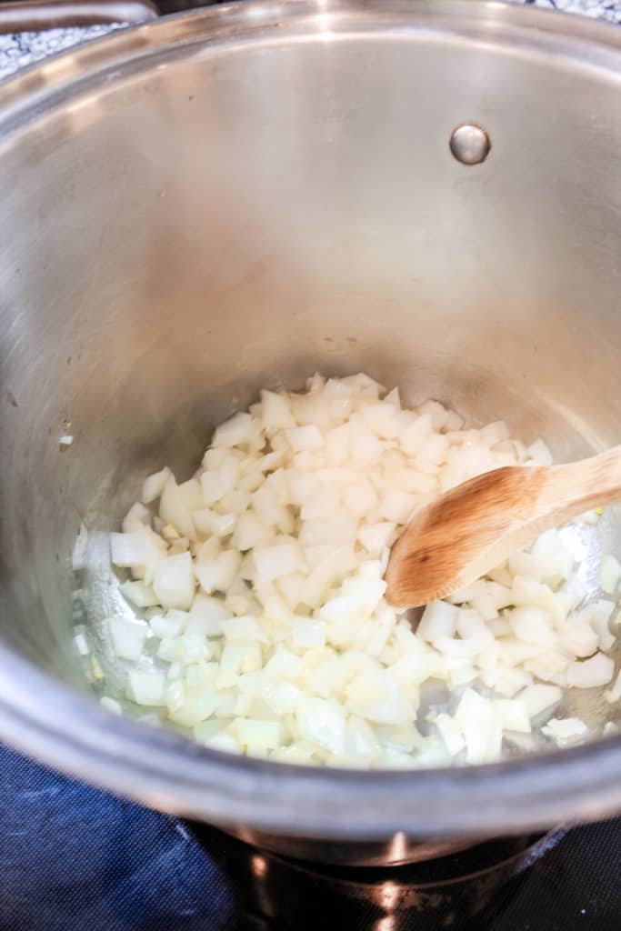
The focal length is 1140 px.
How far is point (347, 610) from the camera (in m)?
0.287
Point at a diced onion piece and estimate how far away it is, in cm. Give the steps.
Pixel: (478, 727)
Edges: (468, 688), (488, 762)
Size in pixels = √((488 − 468)² + (762 − 688)²) = 77 px
True size ≈ 1.8 cm
Distance = focal length × true size ÷ size in pixels = 1140 × 1.8 ÷ 77 = 26.6 cm
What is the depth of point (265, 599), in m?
0.292
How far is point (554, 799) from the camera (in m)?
0.175
